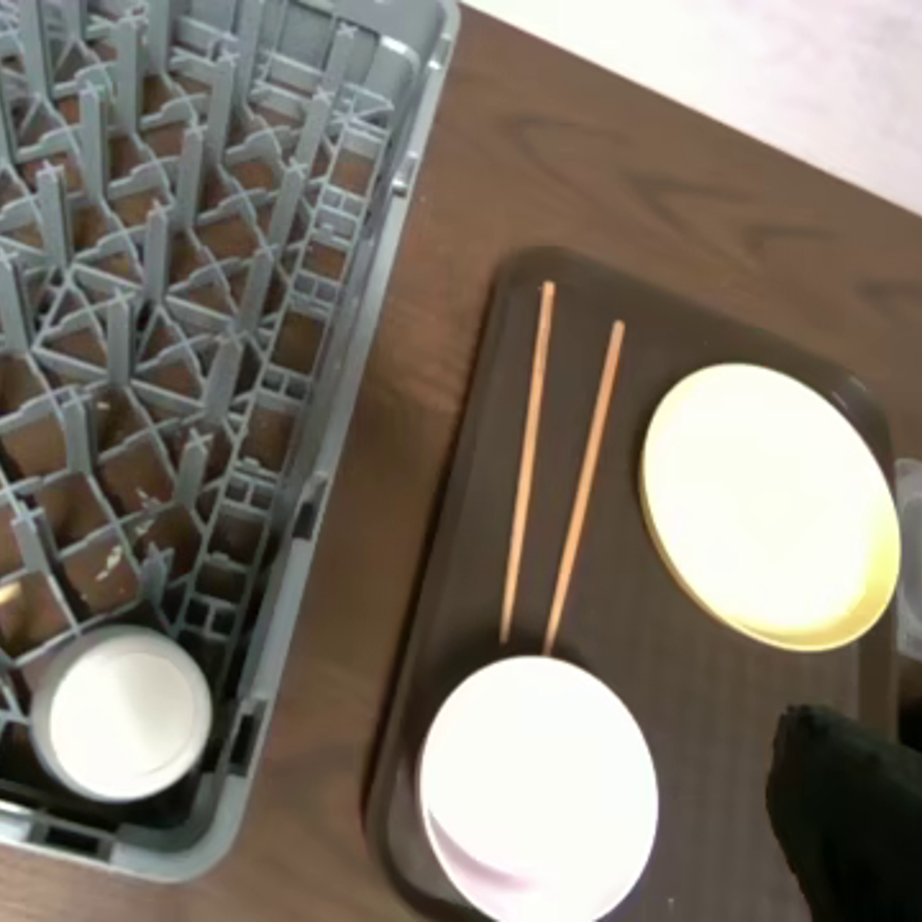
range to the small white cup: 30.0cm
the small white cup lateral displacement: 8.5cm left
